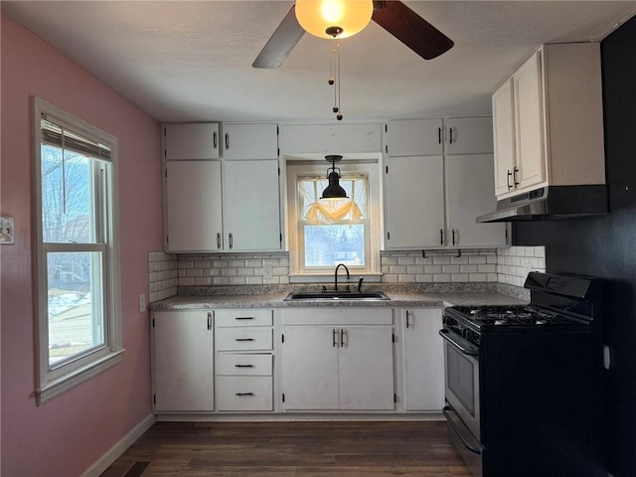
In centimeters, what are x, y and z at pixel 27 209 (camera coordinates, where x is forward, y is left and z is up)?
(191, 133, 13)

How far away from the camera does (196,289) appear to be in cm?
372

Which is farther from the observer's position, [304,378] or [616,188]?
[304,378]

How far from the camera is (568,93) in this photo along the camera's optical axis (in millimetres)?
2207

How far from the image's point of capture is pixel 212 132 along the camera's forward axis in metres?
3.46

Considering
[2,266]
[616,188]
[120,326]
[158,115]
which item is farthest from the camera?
[158,115]

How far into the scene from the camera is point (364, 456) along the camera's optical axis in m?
2.64

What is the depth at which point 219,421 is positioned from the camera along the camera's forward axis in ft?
10.5

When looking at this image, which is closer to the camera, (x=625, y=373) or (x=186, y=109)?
(x=625, y=373)

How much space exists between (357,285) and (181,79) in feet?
7.08

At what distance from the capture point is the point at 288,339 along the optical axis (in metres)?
3.15

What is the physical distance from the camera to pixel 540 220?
278 cm

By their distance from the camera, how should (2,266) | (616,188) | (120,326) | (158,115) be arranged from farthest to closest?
(158,115) > (120,326) > (616,188) > (2,266)

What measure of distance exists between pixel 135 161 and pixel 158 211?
502 mm

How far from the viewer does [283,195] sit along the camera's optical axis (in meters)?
3.49

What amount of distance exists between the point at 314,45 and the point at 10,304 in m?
1.88

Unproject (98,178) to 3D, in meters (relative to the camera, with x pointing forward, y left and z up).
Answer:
(2.62, 1.38, 0.38)

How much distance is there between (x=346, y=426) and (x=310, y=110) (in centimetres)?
240

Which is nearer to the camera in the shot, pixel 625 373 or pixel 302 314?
pixel 625 373

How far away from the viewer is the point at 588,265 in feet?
7.54

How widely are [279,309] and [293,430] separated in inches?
34.4

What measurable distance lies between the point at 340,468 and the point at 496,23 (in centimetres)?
257

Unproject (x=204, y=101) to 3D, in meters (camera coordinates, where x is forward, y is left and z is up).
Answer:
(2.98, 0.82, 0.98)
